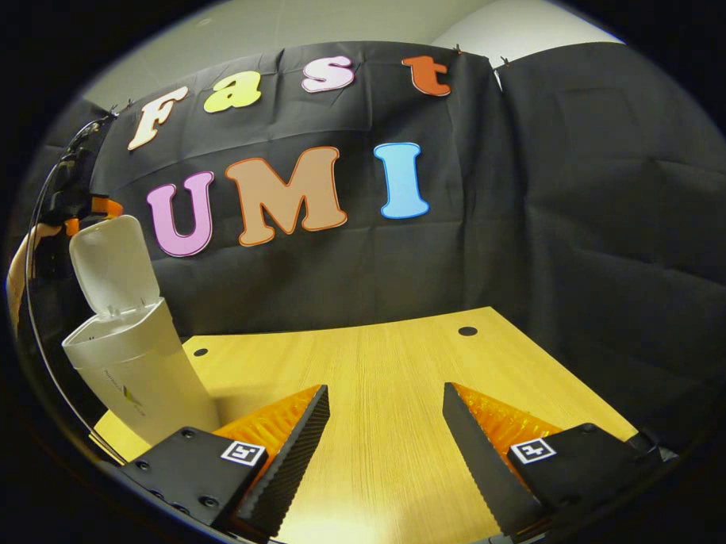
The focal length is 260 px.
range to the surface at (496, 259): 31.4 in
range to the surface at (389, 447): 11.4 in
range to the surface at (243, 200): 27.7 in
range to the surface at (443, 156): 29.3 in
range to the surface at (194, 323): 29.7 in
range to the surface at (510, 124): 28.8 in
